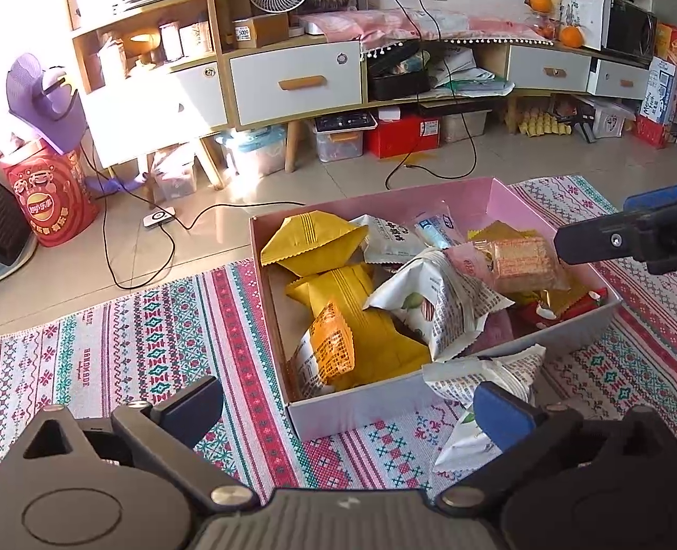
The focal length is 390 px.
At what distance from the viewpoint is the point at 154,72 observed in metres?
0.846

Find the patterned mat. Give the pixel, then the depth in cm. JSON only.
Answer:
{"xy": [124, 332], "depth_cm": 30.7}

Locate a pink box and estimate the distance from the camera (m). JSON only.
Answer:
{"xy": [519, 206], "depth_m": 0.350}

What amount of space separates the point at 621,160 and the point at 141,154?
1805mm

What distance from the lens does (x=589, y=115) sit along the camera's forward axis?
4.512 ft

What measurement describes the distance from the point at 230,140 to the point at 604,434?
1.202m

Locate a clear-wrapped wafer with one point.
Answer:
(519, 261)

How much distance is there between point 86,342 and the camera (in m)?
0.299

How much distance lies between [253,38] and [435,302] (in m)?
0.949

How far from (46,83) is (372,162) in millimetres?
1040

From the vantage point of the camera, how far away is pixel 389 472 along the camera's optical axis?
21.2 cm

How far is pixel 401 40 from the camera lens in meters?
0.996

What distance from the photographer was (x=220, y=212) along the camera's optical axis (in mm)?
1067

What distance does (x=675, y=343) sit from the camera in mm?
252

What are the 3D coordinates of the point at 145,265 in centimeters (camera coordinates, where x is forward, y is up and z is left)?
(91.3, 2.8, 49.1)

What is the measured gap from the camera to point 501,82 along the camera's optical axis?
1.150m

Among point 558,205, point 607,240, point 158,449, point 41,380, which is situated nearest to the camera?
point 158,449

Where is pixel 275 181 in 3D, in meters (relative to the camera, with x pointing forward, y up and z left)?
(1.169, 0.285, 0.193)

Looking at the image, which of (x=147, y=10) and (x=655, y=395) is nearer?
(x=655, y=395)

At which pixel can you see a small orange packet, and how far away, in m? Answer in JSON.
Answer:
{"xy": [329, 342], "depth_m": 0.224}

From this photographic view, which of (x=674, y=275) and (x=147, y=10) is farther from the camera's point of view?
(x=147, y=10)

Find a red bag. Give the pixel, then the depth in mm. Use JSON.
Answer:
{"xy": [50, 200], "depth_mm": 947}
